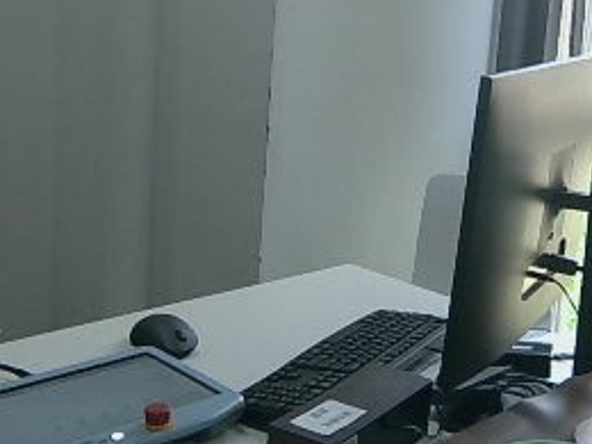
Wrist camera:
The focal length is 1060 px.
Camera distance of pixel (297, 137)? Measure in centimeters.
246.9 centimeters

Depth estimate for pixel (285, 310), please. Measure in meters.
1.748 meters

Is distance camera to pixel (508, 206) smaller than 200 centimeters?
yes

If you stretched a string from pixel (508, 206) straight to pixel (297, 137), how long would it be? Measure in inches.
55.8 inches

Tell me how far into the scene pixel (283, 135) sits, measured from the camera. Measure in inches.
95.8 inches

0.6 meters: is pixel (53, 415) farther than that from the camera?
yes

